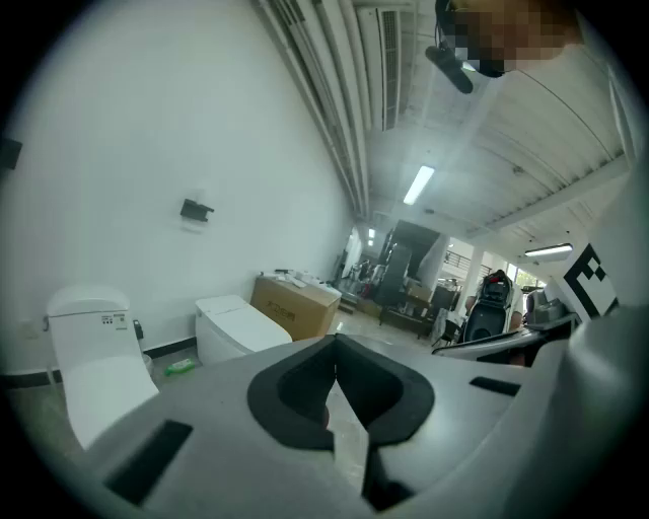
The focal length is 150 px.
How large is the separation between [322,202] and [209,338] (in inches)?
89.84

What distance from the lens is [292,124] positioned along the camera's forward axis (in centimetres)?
116.1

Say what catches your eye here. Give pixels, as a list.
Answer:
- toilet (95, 364)

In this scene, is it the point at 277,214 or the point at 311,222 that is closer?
the point at 277,214

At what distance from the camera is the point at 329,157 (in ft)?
6.75

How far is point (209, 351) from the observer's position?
79.3 cm

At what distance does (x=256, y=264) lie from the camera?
4.827ft

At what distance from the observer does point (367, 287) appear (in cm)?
426.9

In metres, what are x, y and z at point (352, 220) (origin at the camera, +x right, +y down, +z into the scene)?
(0.700, -1.247, 4.682)

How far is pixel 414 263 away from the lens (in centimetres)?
407.7

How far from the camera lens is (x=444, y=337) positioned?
2.64 metres

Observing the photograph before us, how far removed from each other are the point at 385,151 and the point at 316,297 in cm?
229.4

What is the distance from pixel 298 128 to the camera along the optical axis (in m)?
1.26

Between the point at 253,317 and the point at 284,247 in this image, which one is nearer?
the point at 253,317

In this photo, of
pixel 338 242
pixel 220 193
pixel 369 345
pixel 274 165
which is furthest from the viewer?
pixel 338 242

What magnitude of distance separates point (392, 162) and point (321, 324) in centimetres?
257.8

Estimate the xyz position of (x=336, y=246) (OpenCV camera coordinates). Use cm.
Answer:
(16.4, -35.6, 402.1)

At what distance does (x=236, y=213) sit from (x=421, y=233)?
4.43 meters
